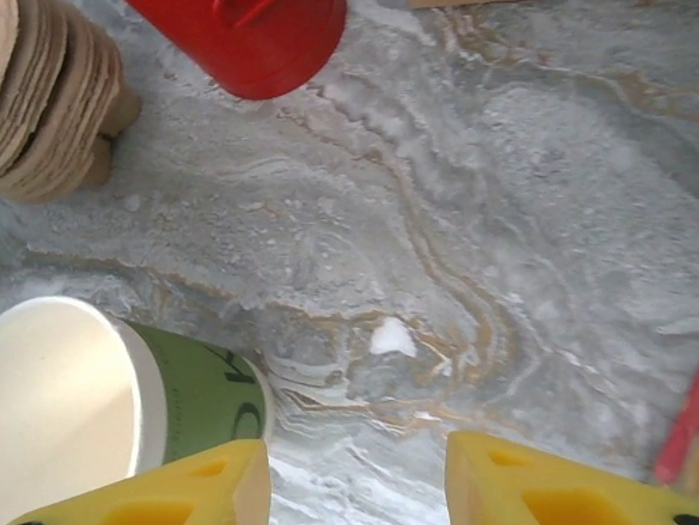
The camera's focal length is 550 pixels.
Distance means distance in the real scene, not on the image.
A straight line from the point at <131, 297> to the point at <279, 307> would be 9.5 cm long.
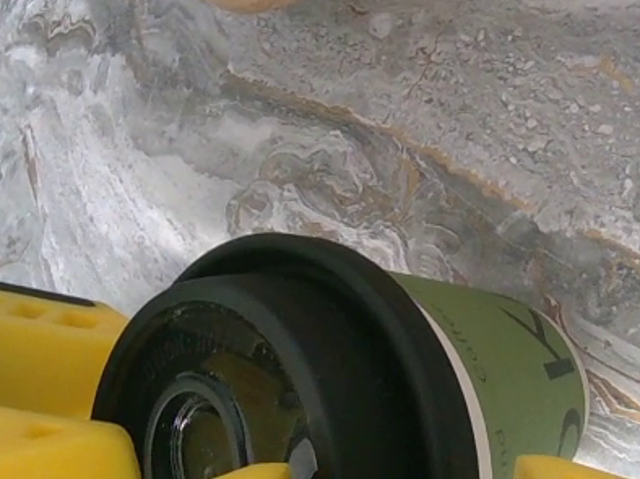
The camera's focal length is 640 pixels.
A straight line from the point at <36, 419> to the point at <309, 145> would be 17.1 cm long.
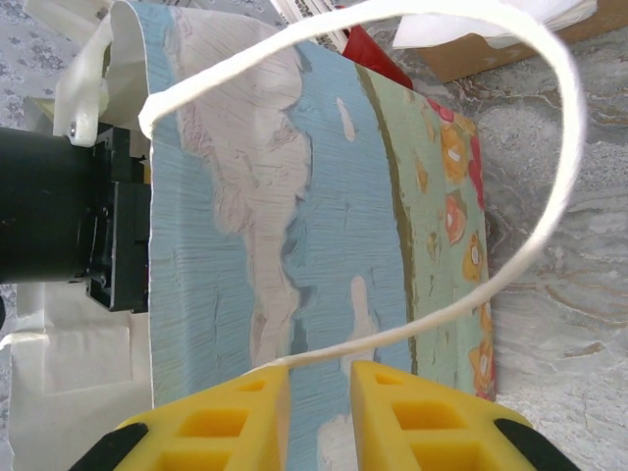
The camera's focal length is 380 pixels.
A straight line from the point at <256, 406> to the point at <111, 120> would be 12.6 cm long.
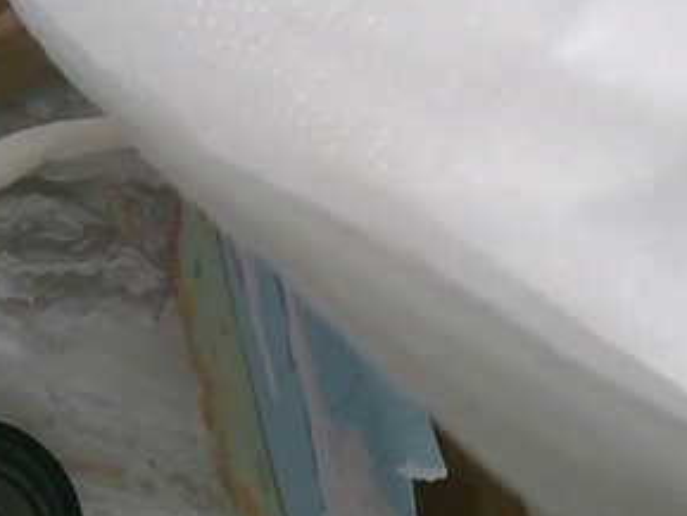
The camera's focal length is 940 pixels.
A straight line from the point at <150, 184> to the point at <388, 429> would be 30.0 cm long.
